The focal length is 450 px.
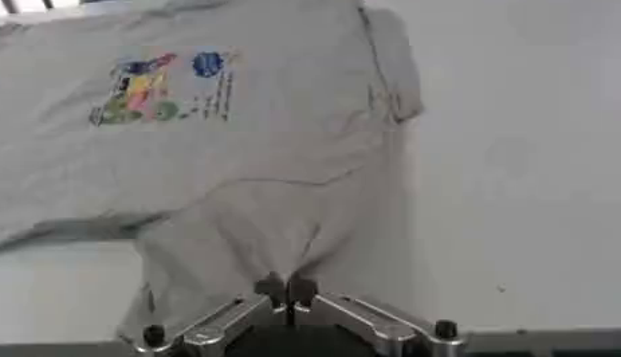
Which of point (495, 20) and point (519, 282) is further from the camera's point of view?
point (495, 20)

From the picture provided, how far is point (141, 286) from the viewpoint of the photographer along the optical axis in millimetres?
293

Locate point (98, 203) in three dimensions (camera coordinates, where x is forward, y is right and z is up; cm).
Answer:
(35.4, -17.6, -2.0)

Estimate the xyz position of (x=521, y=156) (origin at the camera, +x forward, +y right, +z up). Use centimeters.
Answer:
(36.2, 16.4, 1.7)

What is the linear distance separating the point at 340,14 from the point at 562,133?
0.309 meters

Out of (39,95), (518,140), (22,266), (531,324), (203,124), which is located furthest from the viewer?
(39,95)

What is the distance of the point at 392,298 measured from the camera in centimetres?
27.6

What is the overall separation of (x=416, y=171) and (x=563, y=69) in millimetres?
203

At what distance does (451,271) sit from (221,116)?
0.258 meters

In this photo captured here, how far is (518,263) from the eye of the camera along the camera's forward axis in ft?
0.952

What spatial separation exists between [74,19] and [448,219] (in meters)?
0.643

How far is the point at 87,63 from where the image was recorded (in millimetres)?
551

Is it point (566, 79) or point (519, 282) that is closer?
point (519, 282)

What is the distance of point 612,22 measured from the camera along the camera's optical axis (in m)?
0.495

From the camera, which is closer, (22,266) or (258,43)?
(22,266)

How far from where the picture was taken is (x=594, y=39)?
1.558 ft

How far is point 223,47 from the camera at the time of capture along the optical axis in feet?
1.774

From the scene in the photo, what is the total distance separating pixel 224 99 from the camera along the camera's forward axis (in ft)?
1.490

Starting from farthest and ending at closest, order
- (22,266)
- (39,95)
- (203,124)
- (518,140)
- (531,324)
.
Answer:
(39,95) > (203,124) > (518,140) > (22,266) > (531,324)

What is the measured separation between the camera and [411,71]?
0.463 metres

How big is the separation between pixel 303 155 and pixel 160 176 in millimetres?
125

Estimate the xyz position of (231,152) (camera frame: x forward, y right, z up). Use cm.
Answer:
(38.9, -7.1, 2.3)

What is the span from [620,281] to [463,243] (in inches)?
3.50
